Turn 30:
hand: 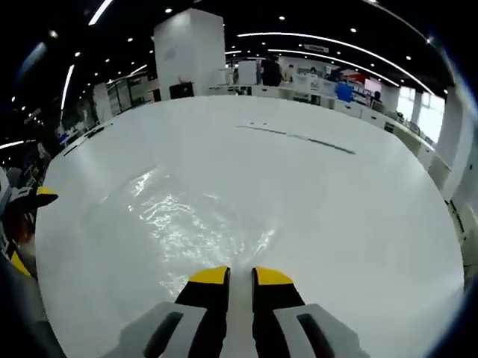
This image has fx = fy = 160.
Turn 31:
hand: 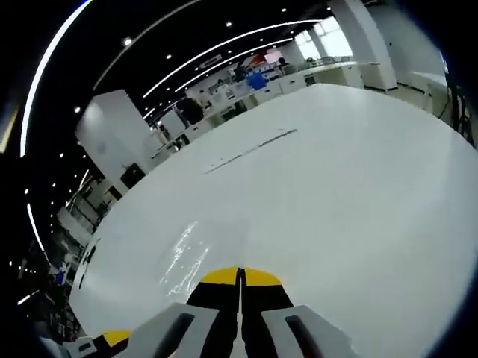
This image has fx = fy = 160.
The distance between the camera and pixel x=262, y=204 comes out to 25.3 cm.
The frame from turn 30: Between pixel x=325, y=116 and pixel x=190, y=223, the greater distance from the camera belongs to pixel x=325, y=116.
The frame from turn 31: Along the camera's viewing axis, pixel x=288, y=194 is 24.0 cm out.
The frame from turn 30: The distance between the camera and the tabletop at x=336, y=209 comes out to 17.5 cm.
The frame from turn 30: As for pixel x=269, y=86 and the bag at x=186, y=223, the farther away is pixel x=269, y=86.
